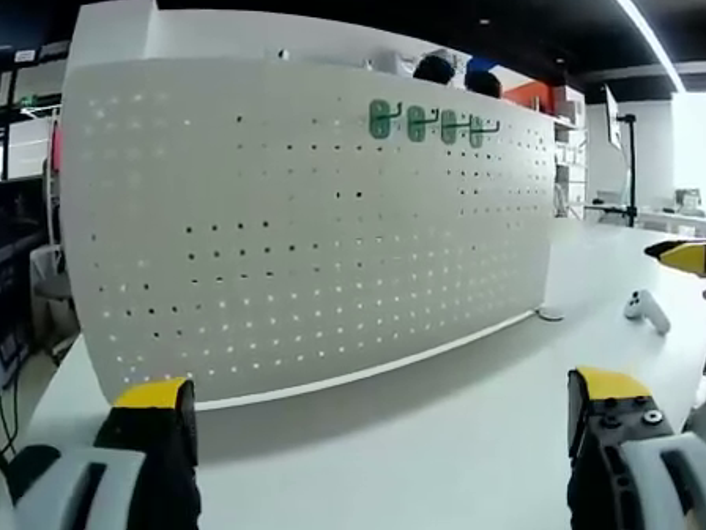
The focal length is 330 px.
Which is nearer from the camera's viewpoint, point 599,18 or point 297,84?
point 297,84

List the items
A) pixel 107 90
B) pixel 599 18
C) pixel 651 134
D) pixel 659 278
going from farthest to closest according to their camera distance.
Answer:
1. pixel 651 134
2. pixel 599 18
3. pixel 659 278
4. pixel 107 90

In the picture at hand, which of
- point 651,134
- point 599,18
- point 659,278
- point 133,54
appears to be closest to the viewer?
point 659,278

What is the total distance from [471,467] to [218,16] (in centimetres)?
319.6

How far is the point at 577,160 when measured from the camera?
3.747 m

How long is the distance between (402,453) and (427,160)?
1.088 feet

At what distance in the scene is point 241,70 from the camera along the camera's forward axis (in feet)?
0.895

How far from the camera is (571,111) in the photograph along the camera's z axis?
3.486m

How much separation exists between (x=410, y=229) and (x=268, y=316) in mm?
194

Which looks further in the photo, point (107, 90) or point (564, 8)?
point (564, 8)

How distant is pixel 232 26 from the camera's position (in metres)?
2.170

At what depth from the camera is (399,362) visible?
1.448 feet

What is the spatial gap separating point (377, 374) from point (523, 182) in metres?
0.372

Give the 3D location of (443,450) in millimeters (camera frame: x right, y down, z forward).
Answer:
(84, 185, 283)

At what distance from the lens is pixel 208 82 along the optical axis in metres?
0.263

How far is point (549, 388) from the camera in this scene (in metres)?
0.347

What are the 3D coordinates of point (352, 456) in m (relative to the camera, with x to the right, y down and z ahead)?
(-0.004, 0.186, 0.285)

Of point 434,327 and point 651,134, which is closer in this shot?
point 434,327

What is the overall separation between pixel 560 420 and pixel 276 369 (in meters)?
0.325

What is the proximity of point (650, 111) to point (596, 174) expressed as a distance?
1.507 meters

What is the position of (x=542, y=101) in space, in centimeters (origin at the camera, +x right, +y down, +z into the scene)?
(264.1, -222.6, 368.9)

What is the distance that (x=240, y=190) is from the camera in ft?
1.000

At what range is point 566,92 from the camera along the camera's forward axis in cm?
353.2
